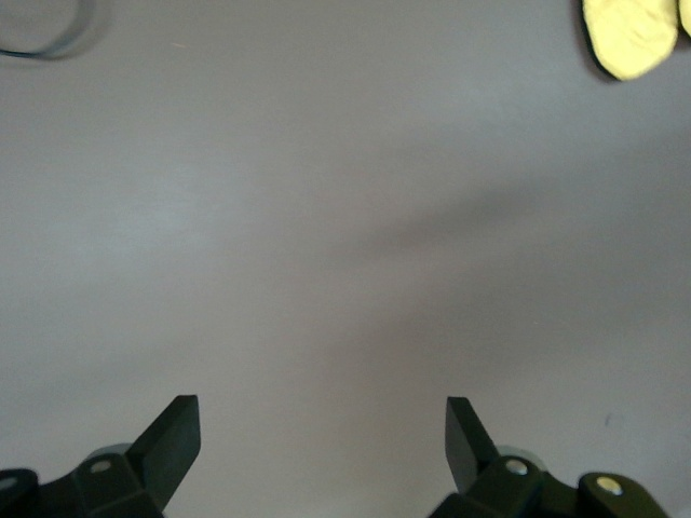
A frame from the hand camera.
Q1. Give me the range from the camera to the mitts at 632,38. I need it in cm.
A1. I'd say 44.1 cm.

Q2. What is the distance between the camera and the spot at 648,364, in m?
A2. It's roughly 0.536 m from the lens.

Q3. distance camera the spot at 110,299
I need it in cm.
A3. Roughly 46.4 cm from the viewpoint.

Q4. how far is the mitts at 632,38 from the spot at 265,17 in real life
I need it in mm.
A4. The distance is about 387 mm.

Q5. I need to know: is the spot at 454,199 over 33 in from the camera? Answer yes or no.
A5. no

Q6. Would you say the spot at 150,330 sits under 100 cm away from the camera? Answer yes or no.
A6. yes

